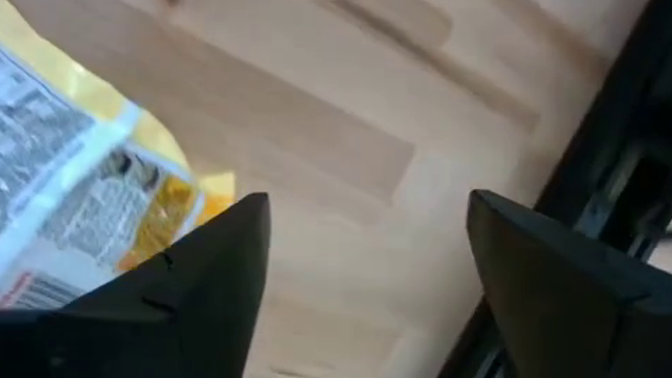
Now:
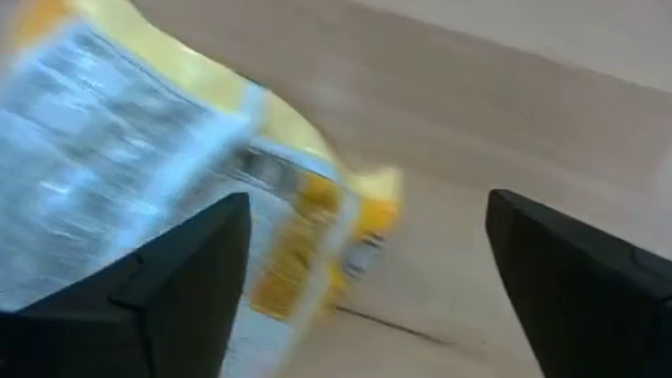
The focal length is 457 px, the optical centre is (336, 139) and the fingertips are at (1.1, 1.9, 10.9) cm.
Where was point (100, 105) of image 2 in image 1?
out of view
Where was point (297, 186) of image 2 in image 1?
[159, 184]
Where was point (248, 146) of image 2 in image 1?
[123, 150]
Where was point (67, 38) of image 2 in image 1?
out of view
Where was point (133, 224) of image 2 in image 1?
[28, 211]
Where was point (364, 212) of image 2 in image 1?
[206, 204]
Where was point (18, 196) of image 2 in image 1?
out of view
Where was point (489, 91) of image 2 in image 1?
[301, 126]
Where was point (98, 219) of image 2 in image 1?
out of view
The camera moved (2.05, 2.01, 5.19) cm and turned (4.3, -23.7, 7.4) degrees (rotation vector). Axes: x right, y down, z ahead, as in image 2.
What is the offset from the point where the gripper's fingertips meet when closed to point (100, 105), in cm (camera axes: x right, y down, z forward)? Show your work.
Same point in image 1: out of view, so can't triangulate
Depth by eye ≈ 12.0 cm
Right of the camera = (x - centre x) × depth / focal length = (100 - 336) × 12.0 / 457 = -6.2 cm
Down from the camera = (y - centre y) × depth / focal length = (105 - 139) × 12.0 / 457 = -0.9 cm
Offset = (right, down, depth) - fingertips = (-6.2, -0.9, 12.0) - (1.1, 1.9, 10.9) = (-7.3, -2.8, 1.1) cm
Would closing now pinch that exact spot? no
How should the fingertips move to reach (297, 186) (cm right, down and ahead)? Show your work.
Same point in image 1: (159, 184)
Lens distortion: small
Corrected for the turn = (159, 184) rotated by (-4.3, 23.7, -7.4) degrees = (364, 225)
Disparity in x = 364 - 297 = 67 px
Pixels from centre = 364 - 336 = 28 px
Depth = (focal length × move right - pixels from centre × move ahead) / disparity = (457 × 2.05 - 28 × 5.19) / 67 = (936.85 - 145.32) / 67 = 791.53 / 67 = 11.8 cm
Right of the camera = (x - centre x) × depth / focal length = (297 - 336) × 11.8 / 457 = -1.0 cm
Down from the camera = (y - centre y) × depth / focal length = (186 - 139) × 11.8 / 457 = 1.2 cm
Offset = (right, down, depth) - fingertips = (-1.0, 1.2, 11.8) - (1.1, 1.9, 10.9) = (-2.1, -0.7, 0.9) cm
Would closing now pinch that exact spot? maybe
